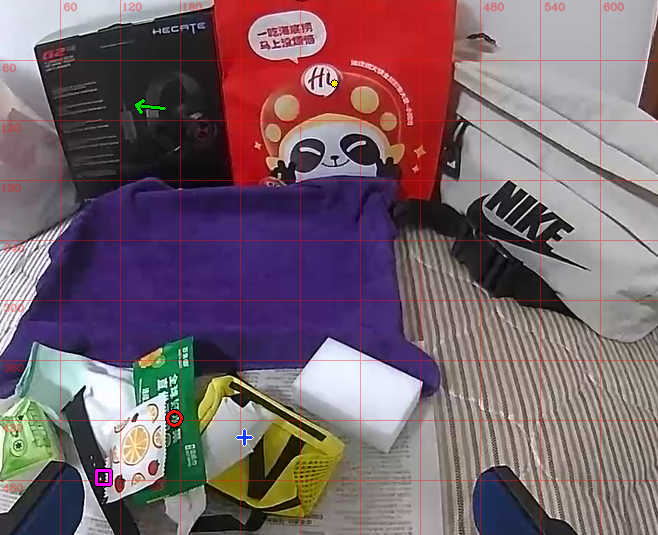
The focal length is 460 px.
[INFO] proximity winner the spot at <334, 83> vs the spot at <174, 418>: the spot at <174, 418>
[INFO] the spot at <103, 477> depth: 26 centimetres
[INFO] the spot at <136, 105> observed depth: 46 centimetres
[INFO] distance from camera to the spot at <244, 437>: 27 centimetres
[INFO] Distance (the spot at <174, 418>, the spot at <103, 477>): 7 centimetres
